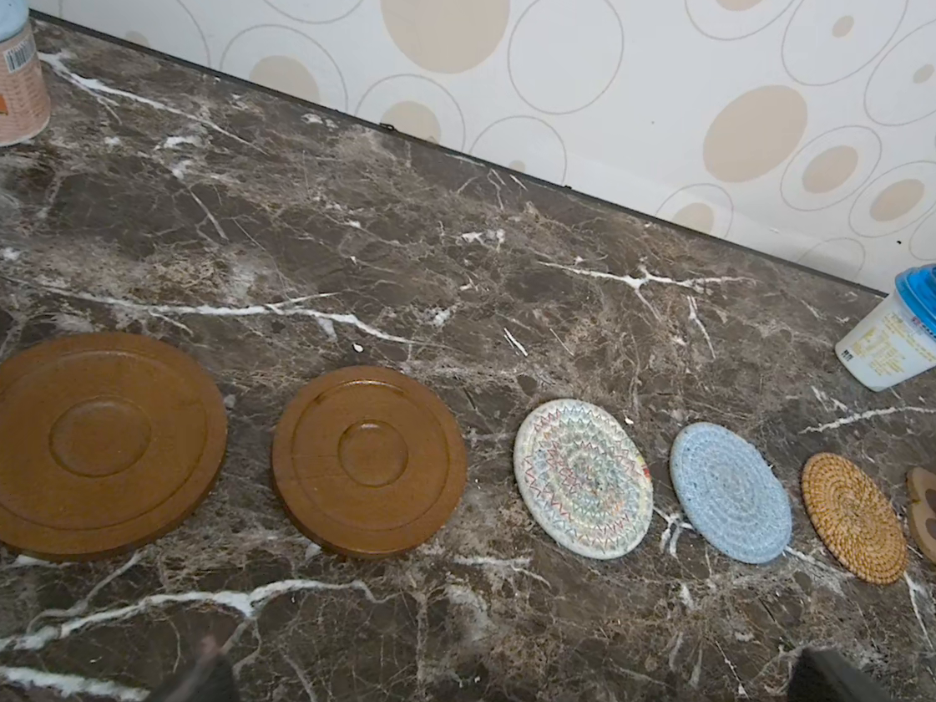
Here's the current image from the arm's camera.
**If the gripper swept sideways toward the wooden disc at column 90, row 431, which of its sides, right or left, would the gripper reach first, as seen from the camera?**
right

**Were the wooden disc dragged directly away from the gripper, would it drift left or right in this view?**
left

